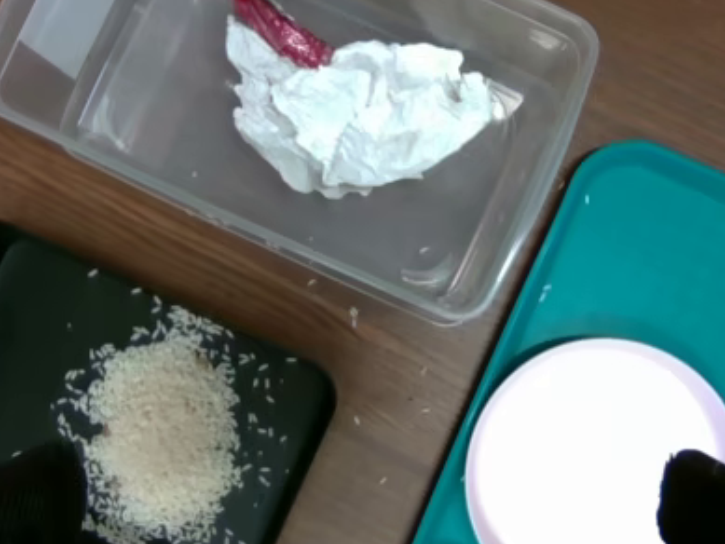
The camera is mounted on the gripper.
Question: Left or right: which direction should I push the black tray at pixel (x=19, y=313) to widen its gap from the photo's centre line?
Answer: Left

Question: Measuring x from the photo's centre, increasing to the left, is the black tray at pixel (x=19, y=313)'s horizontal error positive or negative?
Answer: Positive

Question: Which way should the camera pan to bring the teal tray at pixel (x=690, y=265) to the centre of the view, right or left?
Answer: Right

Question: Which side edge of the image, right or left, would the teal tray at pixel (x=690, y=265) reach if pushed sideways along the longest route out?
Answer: Left

